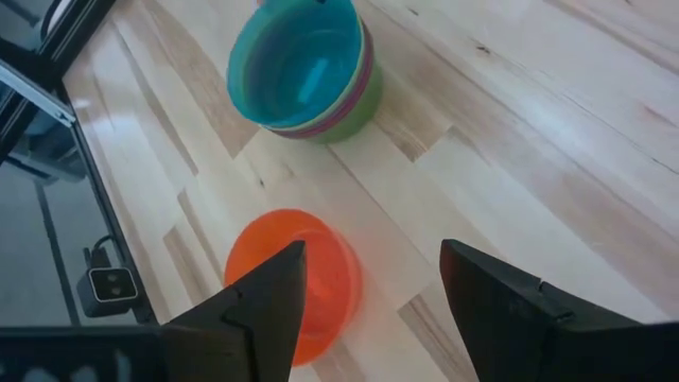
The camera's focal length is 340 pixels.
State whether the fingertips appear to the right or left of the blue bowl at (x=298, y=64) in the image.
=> Right.
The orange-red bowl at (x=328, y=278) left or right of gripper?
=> Left.
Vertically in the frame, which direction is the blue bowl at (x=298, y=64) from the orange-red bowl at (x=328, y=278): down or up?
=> Up.
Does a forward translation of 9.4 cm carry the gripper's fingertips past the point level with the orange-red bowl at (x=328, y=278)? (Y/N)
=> N.
